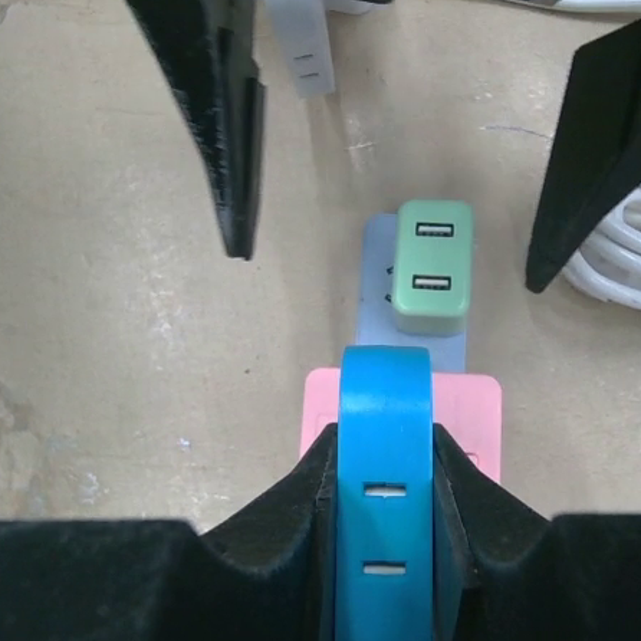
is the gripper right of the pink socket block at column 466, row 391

nope

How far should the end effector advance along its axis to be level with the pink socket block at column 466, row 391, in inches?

1.1

